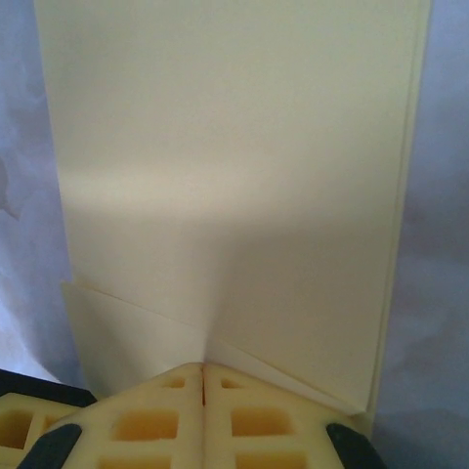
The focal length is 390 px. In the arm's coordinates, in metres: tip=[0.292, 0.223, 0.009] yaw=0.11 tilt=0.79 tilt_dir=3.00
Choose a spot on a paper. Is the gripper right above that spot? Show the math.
Paper: pixel (232, 134)
Going straight down, the gripper lands at: (207, 380)
Offset right in the image ≈ 0.006 m
Offset up in the image ≈ 0.059 m
Image right, in the arm's axes = (cos(yaw), sin(yaw)) = (cos(0.11), sin(0.11)) = (0.994, 0.110)
Image up, in the arm's axes = (-sin(yaw), cos(yaw)) = (-0.110, 0.994)
Move = offset right · image right + offset up · image up = 0.006 · (0.994, 0.110) + 0.059 · (-0.110, 0.994) = (-0.001, 0.059) m
Target = tip + move = (0.292, 0.223) + (-0.001, 0.059) = (0.291, 0.282) m
Distance to move = √((-0.001)² + 0.059²) = 0.059 m
Lined up (within 0.02 m)? 0.059 ≥ 0.02, so no
